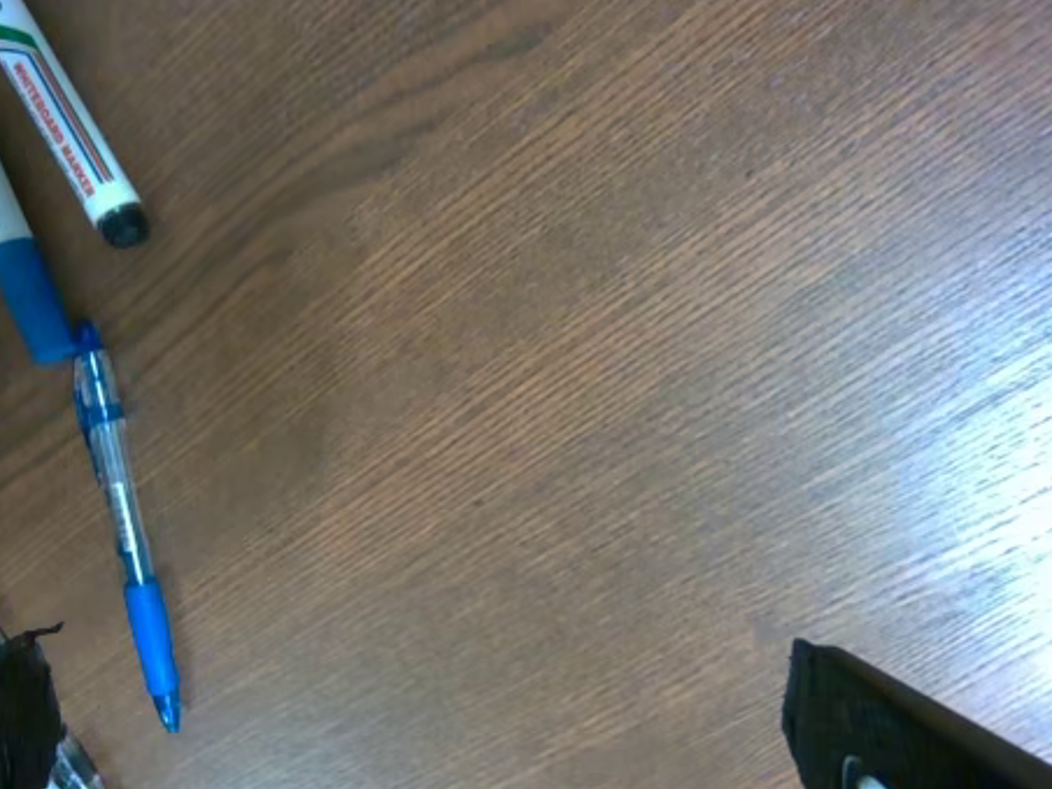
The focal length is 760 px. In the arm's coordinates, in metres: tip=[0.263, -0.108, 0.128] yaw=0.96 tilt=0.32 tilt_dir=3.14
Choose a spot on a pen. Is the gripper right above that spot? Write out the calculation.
Pen: at (96, 396)
Going straight down, the gripper lands at: (517, 448)
Gap right in the image ≈ -0.135 m
Gap up in the image ≈ 0.013 m
Image right, in the arm's axes = (cos(yaw), sin(yaw)) = (cos(0.96), sin(0.96)) = (0.574, 0.819)
Image up, in the arm's axes = (-sin(yaw), cos(yaw)) = (-0.819, 0.574)
Move = gap right × image right + gap up × image up = -0.135 × (0.574, 0.819) + 0.013 × (-0.819, 0.574) = (-0.088, -0.103) m
New position = tip + move = (0.263, -0.108) + (-0.088, -0.103) = (0.175, -0.211) m
Distance to move = √((-0.088)² + (-0.103)²) = 0.135 m
Lined up (within 0.02 m)? 0.135 ≥ 0.02, so no
